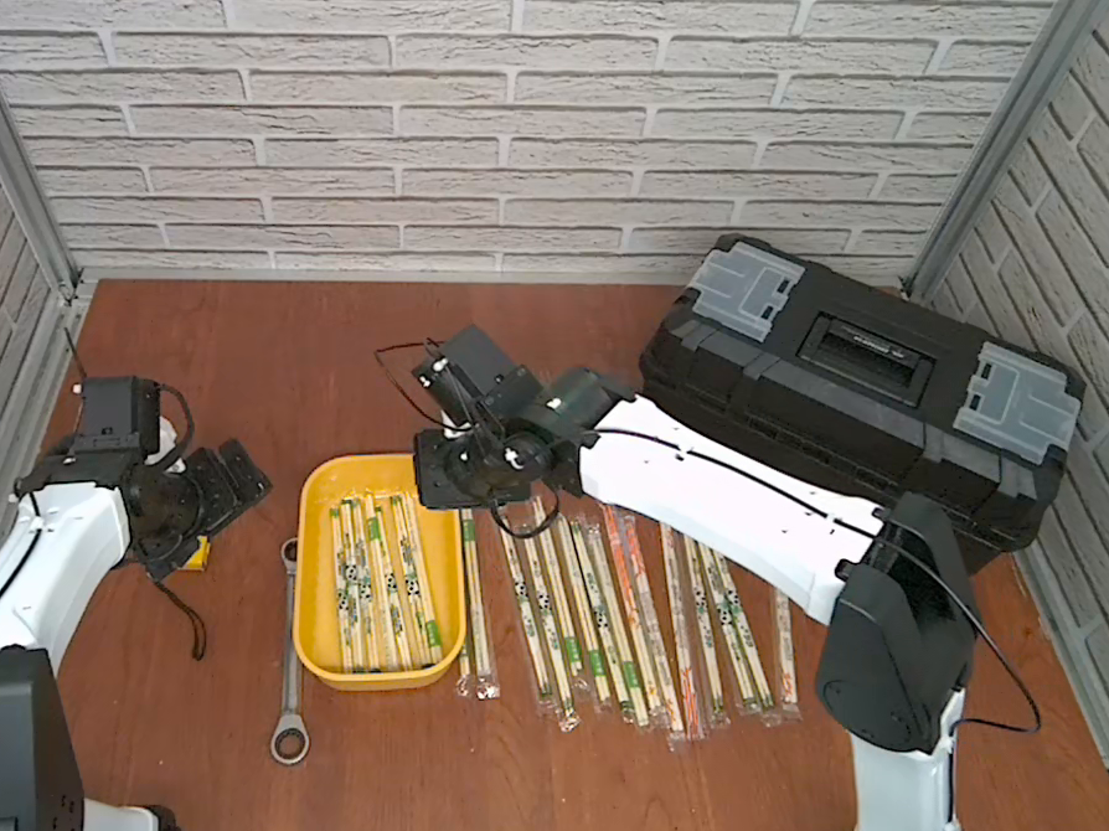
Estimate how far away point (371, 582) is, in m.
0.94
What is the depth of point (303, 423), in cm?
108.8
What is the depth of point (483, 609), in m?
0.93
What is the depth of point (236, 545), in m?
0.98
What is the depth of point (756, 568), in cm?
54.1
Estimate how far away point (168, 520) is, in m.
0.75
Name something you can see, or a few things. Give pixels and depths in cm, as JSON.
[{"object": "black plastic toolbox", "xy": [876, 387], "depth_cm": 89.8}]
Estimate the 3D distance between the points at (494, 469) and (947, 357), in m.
0.54
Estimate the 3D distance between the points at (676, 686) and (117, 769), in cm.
53.7
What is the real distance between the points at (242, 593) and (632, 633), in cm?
40.6
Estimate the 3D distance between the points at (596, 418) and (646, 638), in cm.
40.3
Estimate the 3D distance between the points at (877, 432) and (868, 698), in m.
0.43
